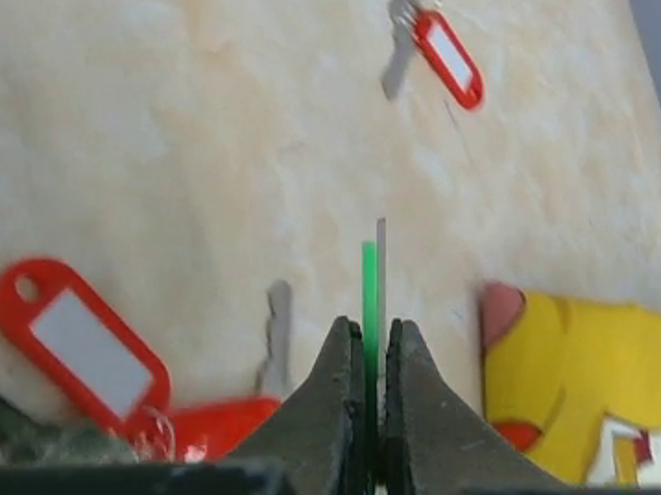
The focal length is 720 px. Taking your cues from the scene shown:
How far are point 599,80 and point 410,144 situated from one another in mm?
200

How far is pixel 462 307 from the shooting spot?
0.27m

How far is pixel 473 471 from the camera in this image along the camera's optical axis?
0.252ft

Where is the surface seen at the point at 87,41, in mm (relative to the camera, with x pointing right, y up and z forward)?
(-61, 52, 184)

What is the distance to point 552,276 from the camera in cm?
32.8

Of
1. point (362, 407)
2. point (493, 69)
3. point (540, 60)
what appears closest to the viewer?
point (362, 407)

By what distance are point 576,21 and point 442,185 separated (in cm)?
19.4

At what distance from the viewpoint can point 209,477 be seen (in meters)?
0.04

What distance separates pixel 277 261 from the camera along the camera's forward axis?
8.40 inches

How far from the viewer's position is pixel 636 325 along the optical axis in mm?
298

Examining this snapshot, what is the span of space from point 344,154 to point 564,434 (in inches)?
5.10

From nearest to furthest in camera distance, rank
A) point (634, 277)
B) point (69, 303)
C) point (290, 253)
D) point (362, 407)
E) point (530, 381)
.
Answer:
point (362, 407)
point (69, 303)
point (290, 253)
point (530, 381)
point (634, 277)

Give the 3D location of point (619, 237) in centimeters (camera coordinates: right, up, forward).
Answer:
(16.1, 0.6, 39.1)

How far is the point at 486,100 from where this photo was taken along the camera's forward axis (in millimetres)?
317

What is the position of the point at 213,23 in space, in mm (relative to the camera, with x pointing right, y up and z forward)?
(-34, 66, 214)

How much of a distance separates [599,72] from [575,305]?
196 mm

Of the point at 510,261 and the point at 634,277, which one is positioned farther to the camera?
the point at 634,277

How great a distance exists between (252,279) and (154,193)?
37 millimetres

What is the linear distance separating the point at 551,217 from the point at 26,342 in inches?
9.91

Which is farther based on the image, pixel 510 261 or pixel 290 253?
pixel 510 261

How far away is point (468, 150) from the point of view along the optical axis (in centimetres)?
29.7

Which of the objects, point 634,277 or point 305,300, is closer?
point 305,300

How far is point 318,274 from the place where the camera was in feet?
0.73
